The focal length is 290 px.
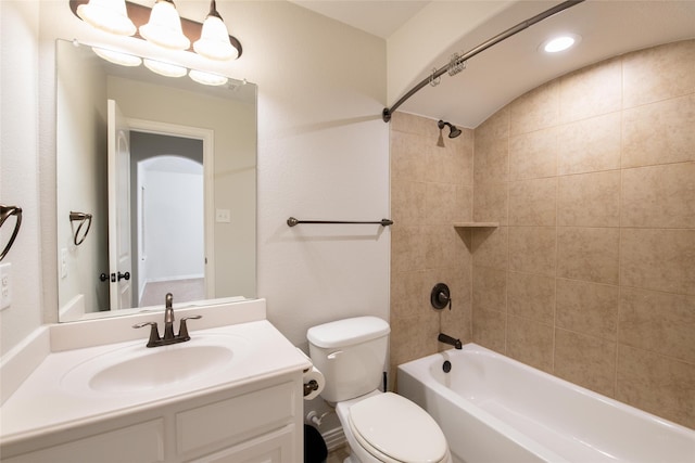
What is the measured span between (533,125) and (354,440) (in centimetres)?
205

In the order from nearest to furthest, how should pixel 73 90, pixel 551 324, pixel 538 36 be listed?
pixel 73 90, pixel 538 36, pixel 551 324

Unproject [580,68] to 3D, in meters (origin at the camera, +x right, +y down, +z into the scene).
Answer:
(1.31, -0.92, 1.62)

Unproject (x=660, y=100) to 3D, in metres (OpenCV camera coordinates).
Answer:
(1.48, -0.62, 1.36)

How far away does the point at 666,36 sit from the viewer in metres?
1.29

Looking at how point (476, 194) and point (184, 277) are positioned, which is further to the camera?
point (476, 194)

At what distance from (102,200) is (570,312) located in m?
2.46

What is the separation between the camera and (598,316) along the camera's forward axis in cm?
157

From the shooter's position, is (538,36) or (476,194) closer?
(538,36)

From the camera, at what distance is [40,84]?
1.04 m

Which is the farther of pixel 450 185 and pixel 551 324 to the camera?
pixel 450 185

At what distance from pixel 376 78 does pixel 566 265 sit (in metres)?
1.61

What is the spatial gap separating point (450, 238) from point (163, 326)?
1.81 metres

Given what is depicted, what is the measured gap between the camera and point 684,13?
116 cm

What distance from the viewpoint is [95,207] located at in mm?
1190

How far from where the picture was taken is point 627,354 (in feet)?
4.83

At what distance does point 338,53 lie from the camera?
1.67m

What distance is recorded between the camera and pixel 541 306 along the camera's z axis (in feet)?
5.97

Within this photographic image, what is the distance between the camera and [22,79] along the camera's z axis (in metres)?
0.93

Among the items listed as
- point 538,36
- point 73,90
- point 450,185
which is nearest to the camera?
point 73,90

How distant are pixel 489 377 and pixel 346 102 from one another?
208 centimetres

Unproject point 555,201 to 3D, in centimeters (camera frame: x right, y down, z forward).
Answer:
(126, -18, 174)

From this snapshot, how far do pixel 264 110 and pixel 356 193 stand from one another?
673 mm
